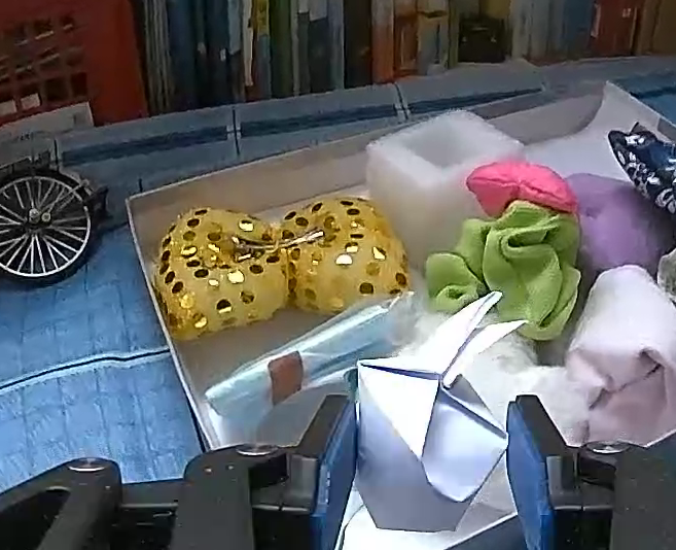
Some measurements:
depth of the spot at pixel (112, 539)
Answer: The range from the camera to the spot at pixel (112, 539) is 0.090 m.
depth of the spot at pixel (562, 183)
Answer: The range from the camera to the spot at pixel (562, 183) is 0.297 m.
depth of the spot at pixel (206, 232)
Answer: The range from the camera to the spot at pixel (206, 232) is 0.340 m.
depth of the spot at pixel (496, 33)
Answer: The range from the camera to the spot at pixel (496, 33) is 0.551 m.
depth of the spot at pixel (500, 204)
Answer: The range from the camera to the spot at pixel (500, 204) is 0.306 m.
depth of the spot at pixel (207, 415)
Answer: The range from the camera to the spot at pixel (207, 415) is 0.280 m.
